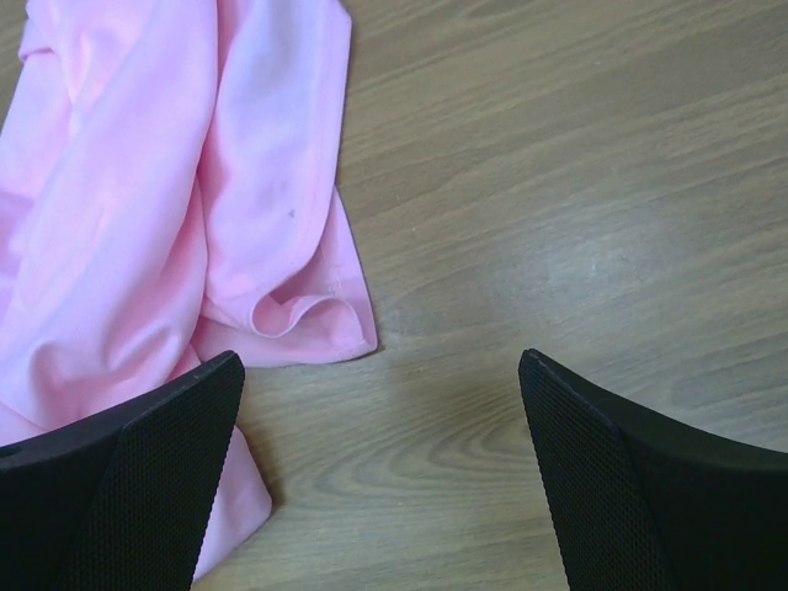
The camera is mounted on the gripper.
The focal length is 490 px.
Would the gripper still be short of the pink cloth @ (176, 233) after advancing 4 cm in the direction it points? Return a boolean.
True
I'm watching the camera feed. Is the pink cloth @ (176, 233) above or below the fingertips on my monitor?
Above.
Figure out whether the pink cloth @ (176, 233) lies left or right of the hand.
Left.
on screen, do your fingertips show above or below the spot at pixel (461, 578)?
Above.
